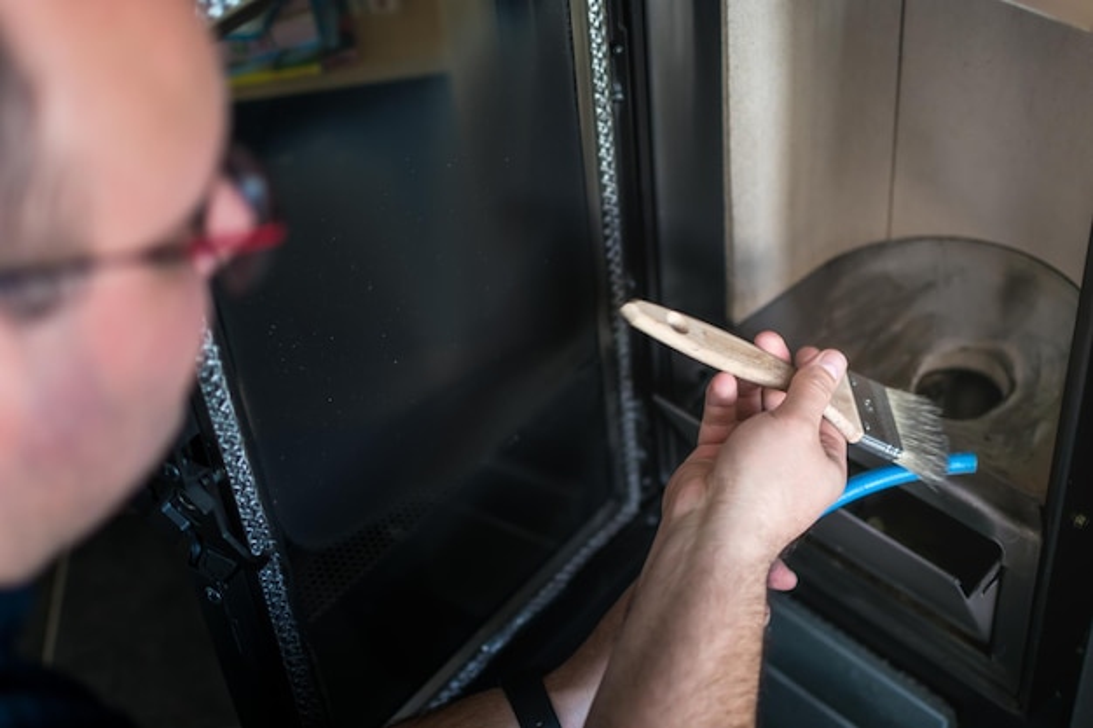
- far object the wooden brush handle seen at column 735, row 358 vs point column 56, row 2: the wooden brush handle seen at column 735, row 358
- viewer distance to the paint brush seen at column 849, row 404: 41.6 inches
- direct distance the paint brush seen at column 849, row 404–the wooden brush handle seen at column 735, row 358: 3.0 inches
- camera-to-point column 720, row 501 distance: 39.9 inches
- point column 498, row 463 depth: 49.3 inches
